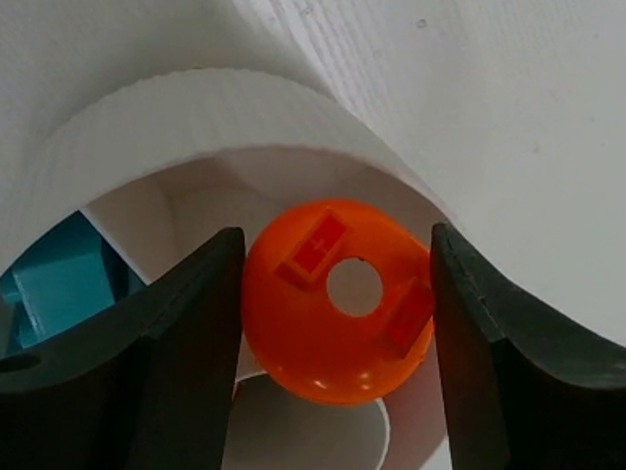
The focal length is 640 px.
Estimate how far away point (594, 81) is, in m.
0.292
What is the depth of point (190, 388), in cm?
9.6
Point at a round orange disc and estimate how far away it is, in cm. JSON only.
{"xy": [335, 358], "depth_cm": 12.8}
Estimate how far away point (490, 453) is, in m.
0.079
